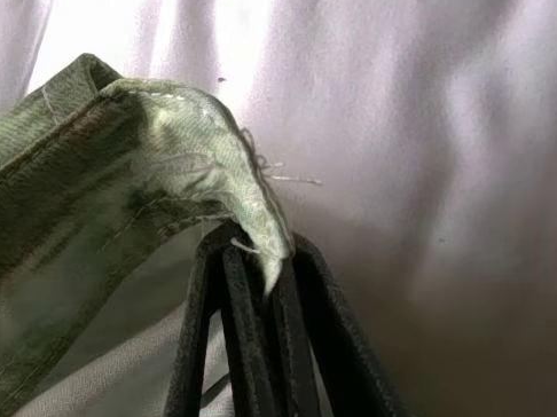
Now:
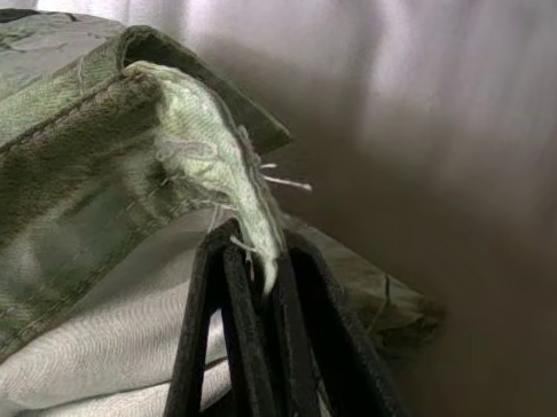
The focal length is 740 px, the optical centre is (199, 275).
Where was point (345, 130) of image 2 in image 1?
[399, 275]
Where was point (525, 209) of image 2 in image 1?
out of view
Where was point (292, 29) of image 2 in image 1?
[343, 153]
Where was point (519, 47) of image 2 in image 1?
out of view
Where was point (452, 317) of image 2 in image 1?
out of view
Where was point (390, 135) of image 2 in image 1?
[454, 287]
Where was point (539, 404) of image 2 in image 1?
out of view
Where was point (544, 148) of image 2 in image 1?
out of view
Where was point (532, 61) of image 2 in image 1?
out of view
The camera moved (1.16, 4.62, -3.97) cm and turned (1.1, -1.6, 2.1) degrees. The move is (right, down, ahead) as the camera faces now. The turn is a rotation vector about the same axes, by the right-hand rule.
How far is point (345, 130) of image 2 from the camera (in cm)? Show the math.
Match in image 1: (399, 275)
Lens distortion: small
Corrected for the turn = (399, 275) rotated by (-1.1, 1.6, -2.1) degrees = (421, 281)
Parallax in y = 281 − 130 = 151 px
Pixels from centre = 281 − 275 = 6 px
Depth = (focal length × move down − pixels from centre × move ahead) ÷ parallax = (740 × 4.62 − 6 × (-3.97)) ÷ 151 = (3418.8 − (-23.82)) ÷ 151 = 3442.62 ÷ 151 = 22.8 cm
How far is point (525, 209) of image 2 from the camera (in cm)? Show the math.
Match in image 1: out of view, so can't triangulate
Depth by eye ≈ 21.1 cm
